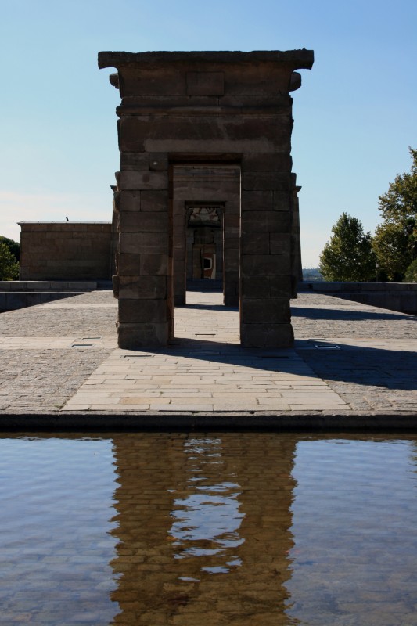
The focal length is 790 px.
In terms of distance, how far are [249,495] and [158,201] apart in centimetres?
798

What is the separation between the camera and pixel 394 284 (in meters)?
31.4

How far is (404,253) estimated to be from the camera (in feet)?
179

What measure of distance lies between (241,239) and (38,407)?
5.84 m

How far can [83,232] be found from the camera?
36.0 metres

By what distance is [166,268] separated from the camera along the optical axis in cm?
1225

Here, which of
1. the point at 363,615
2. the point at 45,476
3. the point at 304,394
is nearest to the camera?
the point at 363,615

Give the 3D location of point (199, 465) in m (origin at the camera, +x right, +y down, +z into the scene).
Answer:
(-0.07, 1.06, 5.52)

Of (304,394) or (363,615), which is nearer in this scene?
(363,615)

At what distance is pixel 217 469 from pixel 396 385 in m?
3.71

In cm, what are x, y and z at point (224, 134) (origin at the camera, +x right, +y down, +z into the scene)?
(24, -273, 1211)

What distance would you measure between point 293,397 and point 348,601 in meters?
4.52

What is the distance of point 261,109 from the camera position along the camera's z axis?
1202cm

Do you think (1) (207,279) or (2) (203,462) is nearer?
(2) (203,462)

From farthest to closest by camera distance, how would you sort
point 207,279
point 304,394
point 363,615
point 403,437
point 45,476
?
point 207,279
point 304,394
point 403,437
point 45,476
point 363,615

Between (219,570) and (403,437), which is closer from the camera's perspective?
(219,570)

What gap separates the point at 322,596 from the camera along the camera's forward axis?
328 centimetres

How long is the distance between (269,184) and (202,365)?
349 cm

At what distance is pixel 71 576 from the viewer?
3.48m

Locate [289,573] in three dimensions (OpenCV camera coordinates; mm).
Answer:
(359, 1164, 3535)

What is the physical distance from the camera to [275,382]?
8773mm

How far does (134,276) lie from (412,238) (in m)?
43.2

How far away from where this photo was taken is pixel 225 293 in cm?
2239
